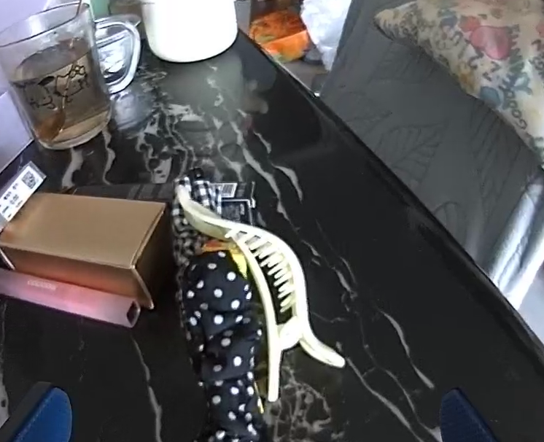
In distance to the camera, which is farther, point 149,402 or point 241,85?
point 241,85

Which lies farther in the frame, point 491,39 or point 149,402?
point 491,39

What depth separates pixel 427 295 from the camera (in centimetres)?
22.5

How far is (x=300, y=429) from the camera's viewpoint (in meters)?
0.179

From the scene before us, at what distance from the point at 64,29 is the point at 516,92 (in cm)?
33.3

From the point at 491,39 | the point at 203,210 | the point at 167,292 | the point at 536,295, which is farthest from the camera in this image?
the point at 536,295

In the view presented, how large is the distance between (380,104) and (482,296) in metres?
0.349

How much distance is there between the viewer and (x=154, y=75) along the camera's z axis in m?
0.442

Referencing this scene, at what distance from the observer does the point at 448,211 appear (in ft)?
1.390

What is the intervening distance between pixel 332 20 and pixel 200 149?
1.835 m

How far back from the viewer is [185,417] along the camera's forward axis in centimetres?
18.6

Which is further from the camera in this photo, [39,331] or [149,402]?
[39,331]

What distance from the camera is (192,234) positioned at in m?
0.223

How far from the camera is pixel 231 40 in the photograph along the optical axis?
0.455 meters

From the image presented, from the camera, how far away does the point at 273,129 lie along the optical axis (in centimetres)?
34.5

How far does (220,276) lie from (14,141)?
11.86 inches

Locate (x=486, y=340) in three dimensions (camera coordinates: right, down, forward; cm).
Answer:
(10.8, 5.8, 20.1)

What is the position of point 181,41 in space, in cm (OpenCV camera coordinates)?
(-9.1, -18.5, 43.0)

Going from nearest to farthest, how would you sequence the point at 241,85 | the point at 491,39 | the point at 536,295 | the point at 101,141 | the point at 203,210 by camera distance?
the point at 203,210 < the point at 491,39 < the point at 101,141 < the point at 241,85 < the point at 536,295

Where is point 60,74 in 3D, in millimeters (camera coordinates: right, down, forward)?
(-161, -116, 306)

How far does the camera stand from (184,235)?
0.730 ft

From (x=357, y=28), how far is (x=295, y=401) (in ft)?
1.679

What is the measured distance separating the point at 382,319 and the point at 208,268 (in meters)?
0.097
